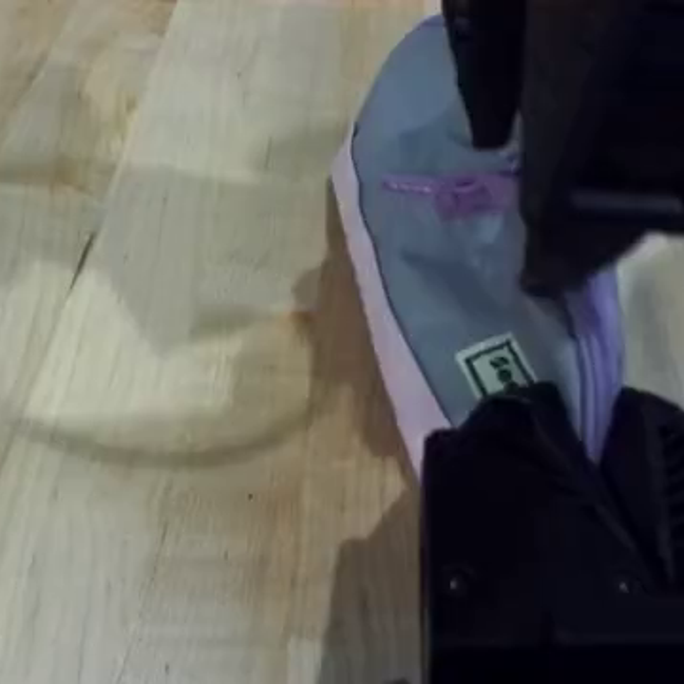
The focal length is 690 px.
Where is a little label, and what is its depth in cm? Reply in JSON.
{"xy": [496, 363], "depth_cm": 21.4}
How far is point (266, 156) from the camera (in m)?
0.319
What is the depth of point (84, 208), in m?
0.278
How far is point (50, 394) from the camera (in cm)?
23.1
